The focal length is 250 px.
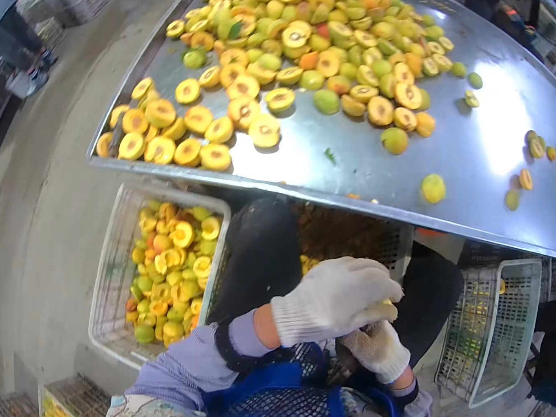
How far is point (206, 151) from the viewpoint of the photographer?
465 millimetres

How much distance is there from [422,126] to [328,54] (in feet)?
0.909

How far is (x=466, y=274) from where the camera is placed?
2.316ft

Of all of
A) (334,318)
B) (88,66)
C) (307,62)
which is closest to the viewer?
(334,318)

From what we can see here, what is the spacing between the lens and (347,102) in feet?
1.626

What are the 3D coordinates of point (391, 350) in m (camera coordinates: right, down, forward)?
(0.143, 0.172, 0.251)

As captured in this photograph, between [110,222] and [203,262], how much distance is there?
298 millimetres

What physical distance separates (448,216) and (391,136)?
223 mm

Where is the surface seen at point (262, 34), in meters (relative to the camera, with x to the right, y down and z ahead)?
(-0.027, -0.422, 0.505)

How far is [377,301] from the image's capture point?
0.234 metres

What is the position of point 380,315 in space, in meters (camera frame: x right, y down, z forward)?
(0.113, 0.115, 0.239)

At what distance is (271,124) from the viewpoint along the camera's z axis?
1.575ft

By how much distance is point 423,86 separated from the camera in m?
0.523

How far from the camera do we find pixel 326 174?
501 millimetres

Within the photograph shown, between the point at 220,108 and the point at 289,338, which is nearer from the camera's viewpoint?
the point at 289,338

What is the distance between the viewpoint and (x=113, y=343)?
21.82 inches

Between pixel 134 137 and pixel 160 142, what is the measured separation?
5.9 centimetres

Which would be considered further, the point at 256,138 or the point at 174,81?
the point at 174,81

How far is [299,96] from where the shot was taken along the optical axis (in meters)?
0.538

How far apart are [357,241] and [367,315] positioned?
0.543m

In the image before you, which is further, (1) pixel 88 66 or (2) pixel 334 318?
(1) pixel 88 66

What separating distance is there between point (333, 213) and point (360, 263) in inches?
18.95

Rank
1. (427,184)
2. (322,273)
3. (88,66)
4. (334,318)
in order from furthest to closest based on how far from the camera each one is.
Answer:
(88,66) > (427,184) > (322,273) > (334,318)
